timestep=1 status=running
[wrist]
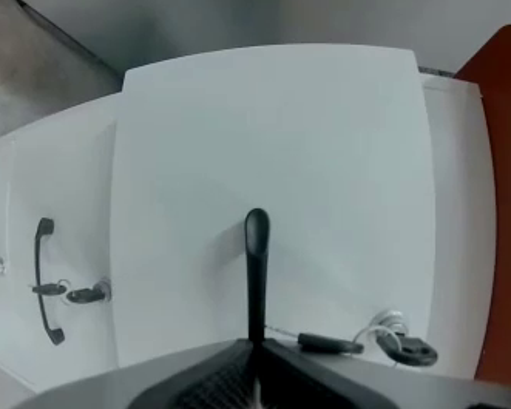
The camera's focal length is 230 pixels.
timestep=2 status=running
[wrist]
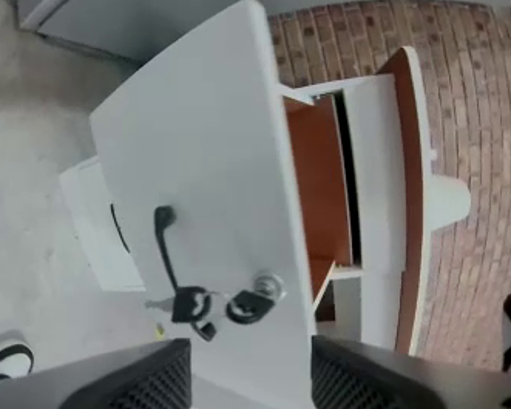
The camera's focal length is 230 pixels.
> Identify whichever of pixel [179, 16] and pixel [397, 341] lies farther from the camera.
pixel [179, 16]
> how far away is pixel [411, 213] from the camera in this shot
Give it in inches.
12
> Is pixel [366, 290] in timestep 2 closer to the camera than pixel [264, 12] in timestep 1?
Yes
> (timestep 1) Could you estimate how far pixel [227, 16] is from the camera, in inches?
18
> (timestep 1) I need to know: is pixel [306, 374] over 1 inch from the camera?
Yes
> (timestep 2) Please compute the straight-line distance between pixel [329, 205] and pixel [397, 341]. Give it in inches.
12
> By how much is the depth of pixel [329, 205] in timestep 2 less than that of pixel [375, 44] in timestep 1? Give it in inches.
5
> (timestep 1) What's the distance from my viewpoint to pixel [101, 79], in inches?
24
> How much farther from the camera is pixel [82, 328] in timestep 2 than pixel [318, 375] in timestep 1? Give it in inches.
16
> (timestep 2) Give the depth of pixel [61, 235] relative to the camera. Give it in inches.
19
